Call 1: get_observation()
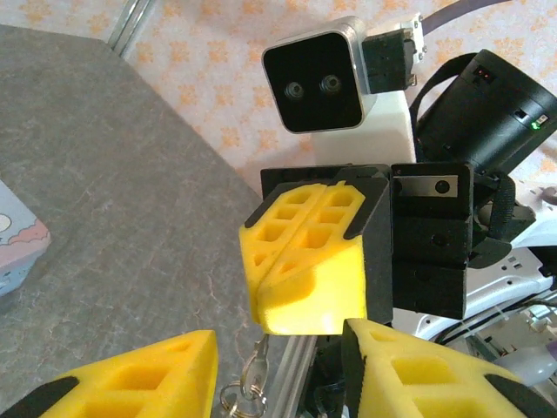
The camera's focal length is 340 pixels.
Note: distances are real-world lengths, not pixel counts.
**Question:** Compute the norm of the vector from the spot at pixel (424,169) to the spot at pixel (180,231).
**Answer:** 0.439 meters

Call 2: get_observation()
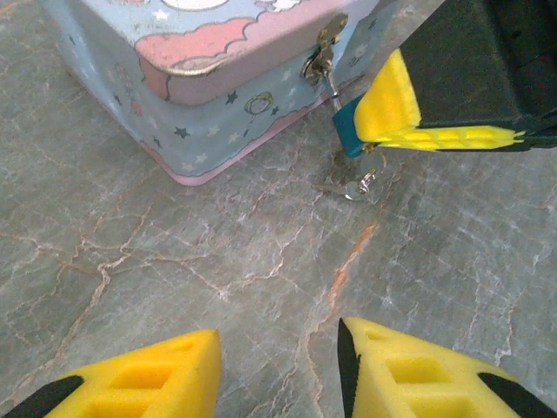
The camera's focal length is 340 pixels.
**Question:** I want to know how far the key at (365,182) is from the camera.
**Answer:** 0.196 meters

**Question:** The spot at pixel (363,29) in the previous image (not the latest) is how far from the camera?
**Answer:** 0.140 meters

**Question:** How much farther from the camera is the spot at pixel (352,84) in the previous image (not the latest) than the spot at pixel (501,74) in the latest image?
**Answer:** 0.027 meters

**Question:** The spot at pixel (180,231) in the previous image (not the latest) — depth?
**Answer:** 0.532 meters

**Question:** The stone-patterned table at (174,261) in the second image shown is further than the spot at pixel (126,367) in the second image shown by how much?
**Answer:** 0.089 meters

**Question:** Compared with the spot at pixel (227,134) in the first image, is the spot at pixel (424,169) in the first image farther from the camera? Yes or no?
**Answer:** no

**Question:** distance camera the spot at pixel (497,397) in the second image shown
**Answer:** 0.056 meters

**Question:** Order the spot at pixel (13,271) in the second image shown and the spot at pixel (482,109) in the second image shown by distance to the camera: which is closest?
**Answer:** the spot at pixel (482,109) in the second image shown

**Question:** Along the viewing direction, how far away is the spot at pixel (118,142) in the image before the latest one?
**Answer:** 0.572 meters

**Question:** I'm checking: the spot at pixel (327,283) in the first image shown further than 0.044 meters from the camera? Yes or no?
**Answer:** yes

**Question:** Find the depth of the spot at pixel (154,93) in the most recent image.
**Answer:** 0.122 meters

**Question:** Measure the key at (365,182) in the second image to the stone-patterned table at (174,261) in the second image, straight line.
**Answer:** 0.112 meters

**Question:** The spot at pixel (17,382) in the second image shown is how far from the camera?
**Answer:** 0.126 meters

